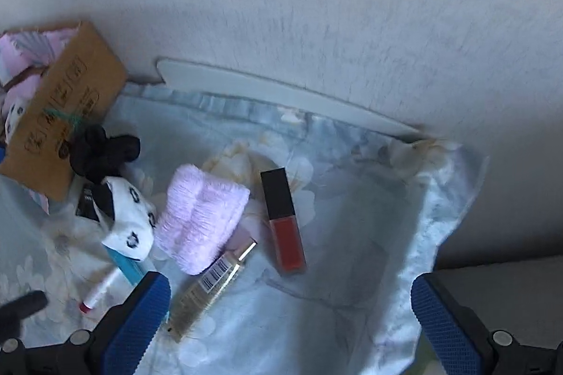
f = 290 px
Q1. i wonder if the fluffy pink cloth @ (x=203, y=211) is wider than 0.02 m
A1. Yes

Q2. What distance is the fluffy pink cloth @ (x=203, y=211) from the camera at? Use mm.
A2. 172 mm

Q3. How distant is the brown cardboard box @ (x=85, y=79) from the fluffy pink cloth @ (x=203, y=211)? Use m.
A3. 0.177 m

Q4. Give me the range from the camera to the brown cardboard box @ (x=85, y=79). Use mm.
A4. 203 mm

